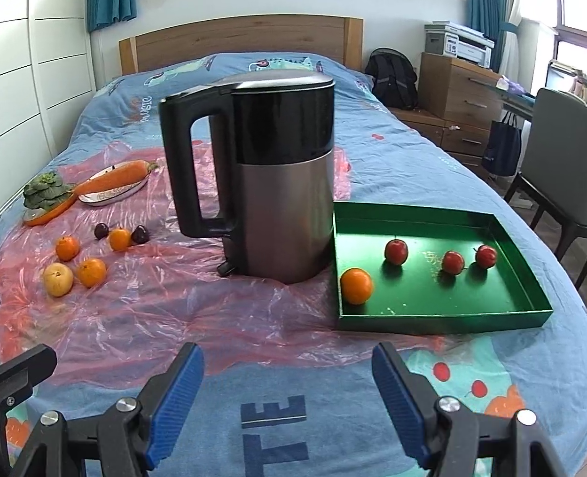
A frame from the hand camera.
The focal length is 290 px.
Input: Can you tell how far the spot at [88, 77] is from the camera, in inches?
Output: roughly 54.7in
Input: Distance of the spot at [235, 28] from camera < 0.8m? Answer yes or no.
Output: no
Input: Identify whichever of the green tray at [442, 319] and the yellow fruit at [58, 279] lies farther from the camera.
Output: the yellow fruit
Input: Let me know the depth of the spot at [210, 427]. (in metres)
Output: roughly 0.208m
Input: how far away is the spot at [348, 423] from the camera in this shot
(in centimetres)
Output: roughly 20.8cm
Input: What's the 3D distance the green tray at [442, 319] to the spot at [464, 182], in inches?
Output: roughly 18.3in
